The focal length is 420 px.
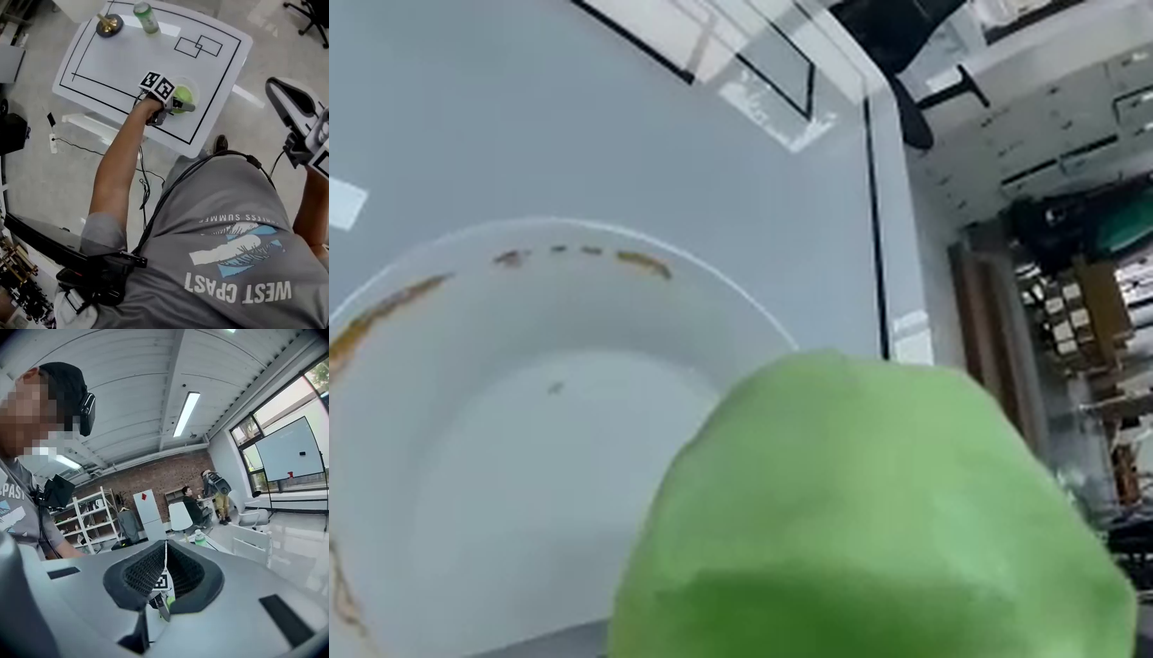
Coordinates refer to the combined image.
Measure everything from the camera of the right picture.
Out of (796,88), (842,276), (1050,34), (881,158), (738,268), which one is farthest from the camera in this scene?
(1050,34)

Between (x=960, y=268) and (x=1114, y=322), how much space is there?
1.422 meters

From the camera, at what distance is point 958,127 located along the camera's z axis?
2269 millimetres

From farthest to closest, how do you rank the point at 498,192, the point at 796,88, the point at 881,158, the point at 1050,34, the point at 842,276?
the point at 1050,34 → the point at 881,158 → the point at 796,88 → the point at 842,276 → the point at 498,192

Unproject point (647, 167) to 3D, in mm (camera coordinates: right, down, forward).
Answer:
(-33, -55, 148)

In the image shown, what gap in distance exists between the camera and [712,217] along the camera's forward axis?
0.160 m

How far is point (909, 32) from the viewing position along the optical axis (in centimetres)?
157.1

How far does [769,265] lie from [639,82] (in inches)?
3.35

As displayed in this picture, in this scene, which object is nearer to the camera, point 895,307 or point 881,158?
point 895,307

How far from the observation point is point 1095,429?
3.369m

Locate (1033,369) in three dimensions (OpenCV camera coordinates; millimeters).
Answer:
(2108, 248, 2596)

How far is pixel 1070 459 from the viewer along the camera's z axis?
2662 mm

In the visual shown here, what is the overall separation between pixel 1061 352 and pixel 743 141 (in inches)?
147.77

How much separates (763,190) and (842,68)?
0.602 ft

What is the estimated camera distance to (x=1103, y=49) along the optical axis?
1631 millimetres

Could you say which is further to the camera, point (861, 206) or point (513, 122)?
point (861, 206)

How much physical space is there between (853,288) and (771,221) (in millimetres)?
53

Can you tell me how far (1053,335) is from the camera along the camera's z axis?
282.8 cm

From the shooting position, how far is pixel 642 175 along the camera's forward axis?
14.5 cm

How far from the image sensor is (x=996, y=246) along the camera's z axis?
2933 millimetres

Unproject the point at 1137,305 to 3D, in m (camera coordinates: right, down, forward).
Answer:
(4.562, -0.477, 3.622)

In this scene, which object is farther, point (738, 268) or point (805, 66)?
point (805, 66)

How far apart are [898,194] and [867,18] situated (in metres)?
1.708
